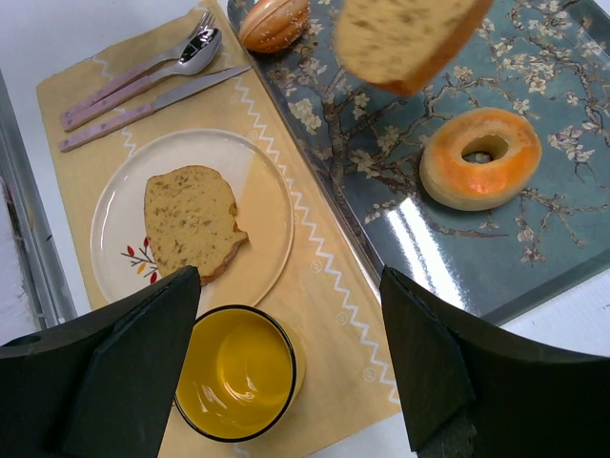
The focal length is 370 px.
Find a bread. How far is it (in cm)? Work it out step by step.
Position in the image: (189, 200)
Opposite edges: (175, 170), (212, 280)
Size in pixels = √((212 − 175)² + (280 − 170)²) = 116 px
Actual size ≈ 11.3 cm
Depth = focal length × actual size ÷ size in pixels = 370 × 11.3 ÷ 116 = 36.0 cm
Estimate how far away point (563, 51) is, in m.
0.353
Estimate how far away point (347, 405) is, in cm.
30.9
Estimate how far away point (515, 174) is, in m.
0.294
